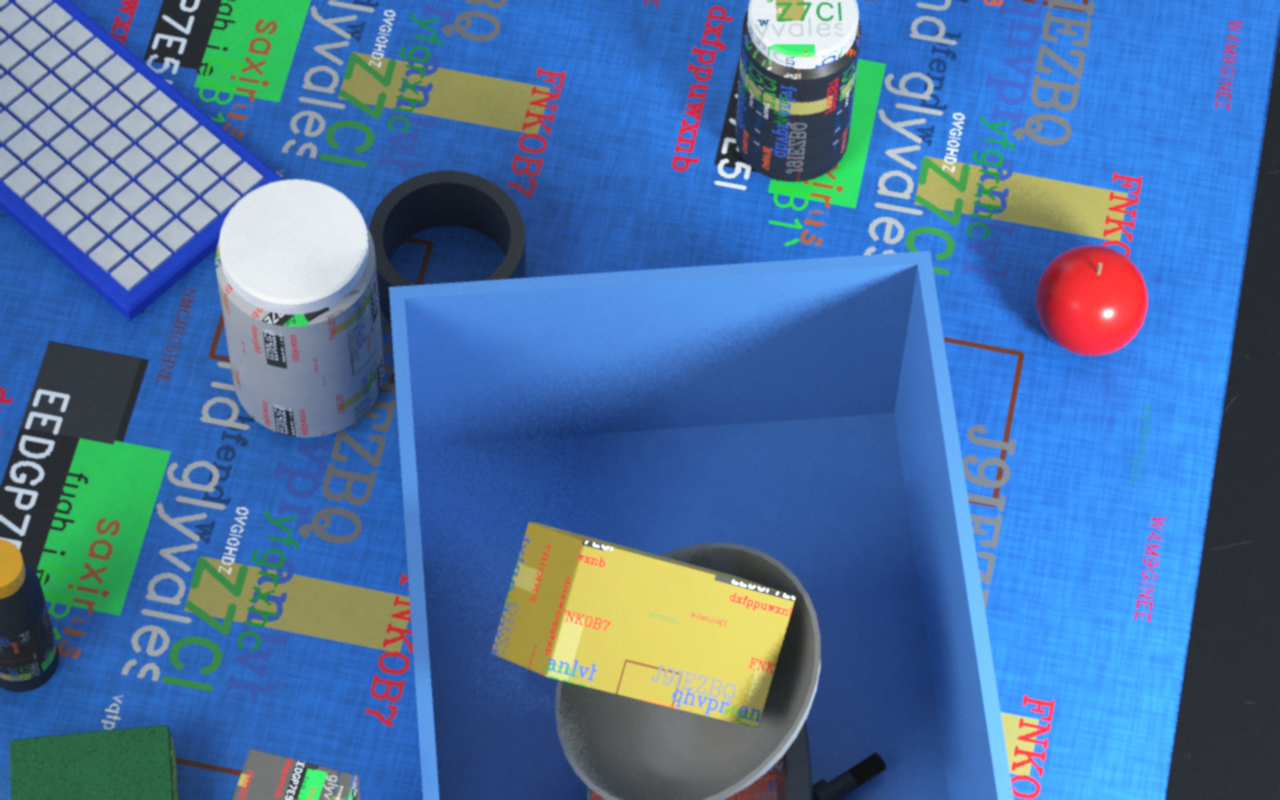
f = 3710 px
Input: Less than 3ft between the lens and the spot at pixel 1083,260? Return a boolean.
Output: false
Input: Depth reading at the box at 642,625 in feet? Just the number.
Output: 6.3
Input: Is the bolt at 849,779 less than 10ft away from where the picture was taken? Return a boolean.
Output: true
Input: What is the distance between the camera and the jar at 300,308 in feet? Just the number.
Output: 6.7
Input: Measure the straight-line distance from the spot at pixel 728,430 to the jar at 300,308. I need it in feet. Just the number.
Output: 0.9
